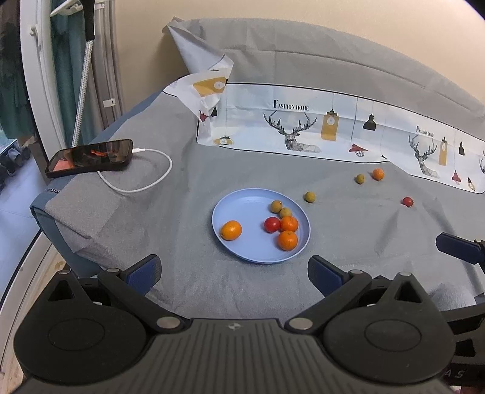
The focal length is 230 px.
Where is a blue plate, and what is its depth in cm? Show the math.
Position in the image: (245, 205)
Opposite edges: (211, 217), (310, 234)
Size in pixels = √((310 − 211)² + (234 − 217)²) = 100 px
True size ≈ 19.3 cm
Distance = focal length × true size / size in pixels = 230 × 19.3 / 100 = 44.4 cm
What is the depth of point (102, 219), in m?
0.25
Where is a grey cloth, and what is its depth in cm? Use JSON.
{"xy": [362, 227], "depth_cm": 46.2}
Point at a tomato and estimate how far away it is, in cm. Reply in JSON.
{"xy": [272, 223], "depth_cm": 42.8}
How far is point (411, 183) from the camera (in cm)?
58.7
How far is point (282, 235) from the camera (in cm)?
40.4
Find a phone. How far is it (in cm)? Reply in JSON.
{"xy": [110, 155], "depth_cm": 31.4}
